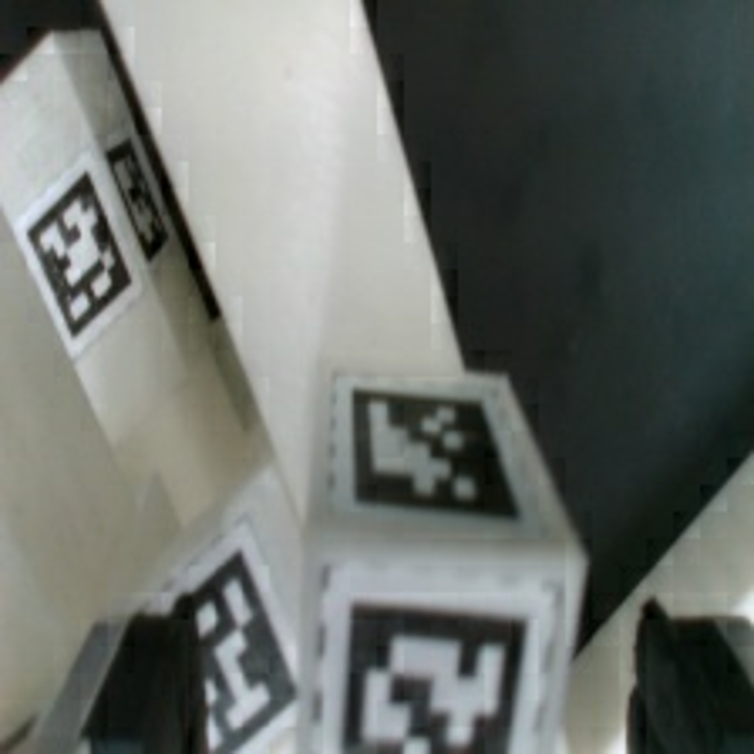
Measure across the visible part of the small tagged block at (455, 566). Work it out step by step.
True size ≈ 2.9 cm
Edges: (304, 563), (583, 569)
Apparent size = √((583 − 304)² + (569 − 563)²) = 279 px
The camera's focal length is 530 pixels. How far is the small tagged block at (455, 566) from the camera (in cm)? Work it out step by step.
Depth = focal length × true size ÷ apparent size = 530 × 2.9 ÷ 279 = 5.5 cm
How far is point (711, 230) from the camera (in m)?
0.190
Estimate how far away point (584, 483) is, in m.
0.206
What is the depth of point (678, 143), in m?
0.183
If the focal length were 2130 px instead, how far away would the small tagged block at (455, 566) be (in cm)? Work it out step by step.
Depth = focal length × true size ÷ apparent size = 2130 × 2.9 ÷ 279 = 22.1 cm
